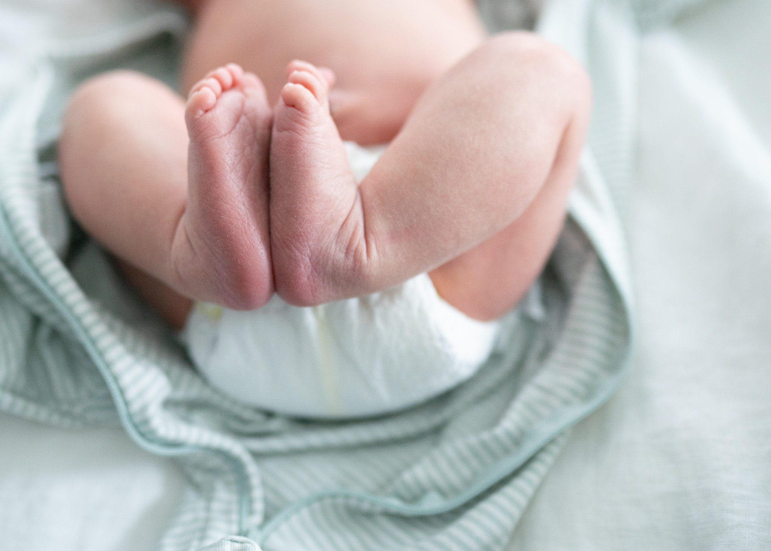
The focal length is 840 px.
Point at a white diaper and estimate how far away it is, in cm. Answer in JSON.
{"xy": [340, 347], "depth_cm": 31.3}
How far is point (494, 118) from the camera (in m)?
0.282
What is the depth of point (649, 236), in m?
0.362
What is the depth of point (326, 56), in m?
0.349
